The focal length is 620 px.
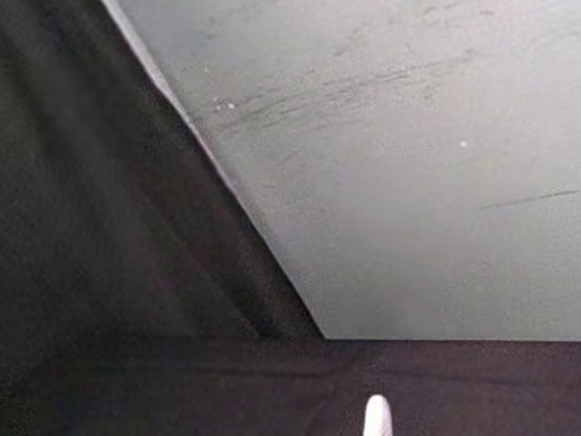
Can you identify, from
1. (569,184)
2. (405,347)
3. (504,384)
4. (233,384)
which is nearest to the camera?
(504,384)

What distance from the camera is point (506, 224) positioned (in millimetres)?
773

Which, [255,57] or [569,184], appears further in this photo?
[255,57]

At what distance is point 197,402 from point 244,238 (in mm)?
434

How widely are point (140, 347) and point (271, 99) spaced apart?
375 mm

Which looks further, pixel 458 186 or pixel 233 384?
pixel 458 186

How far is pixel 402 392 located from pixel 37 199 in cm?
67.3

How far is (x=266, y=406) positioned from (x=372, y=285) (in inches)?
18.51

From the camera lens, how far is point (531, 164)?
707 mm

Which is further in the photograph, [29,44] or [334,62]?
[29,44]

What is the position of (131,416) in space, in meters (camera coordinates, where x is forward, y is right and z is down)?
(0.662, -0.167, 0.210)

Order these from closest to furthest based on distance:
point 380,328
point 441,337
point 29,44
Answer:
point 29,44 < point 441,337 < point 380,328

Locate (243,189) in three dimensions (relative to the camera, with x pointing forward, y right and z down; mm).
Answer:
(1021, -75, -45)

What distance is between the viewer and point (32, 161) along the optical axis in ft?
3.034

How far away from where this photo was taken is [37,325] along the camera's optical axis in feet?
3.140

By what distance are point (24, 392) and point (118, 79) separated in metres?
0.468

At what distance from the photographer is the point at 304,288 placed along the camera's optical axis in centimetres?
109.0

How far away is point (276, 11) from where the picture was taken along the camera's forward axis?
782 mm

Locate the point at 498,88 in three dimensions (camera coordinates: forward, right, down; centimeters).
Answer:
(67.6, 23.1, -14.3)

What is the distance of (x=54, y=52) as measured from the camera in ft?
2.994

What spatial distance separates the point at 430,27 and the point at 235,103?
33.5cm

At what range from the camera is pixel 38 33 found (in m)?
0.903

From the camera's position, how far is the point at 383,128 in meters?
0.795
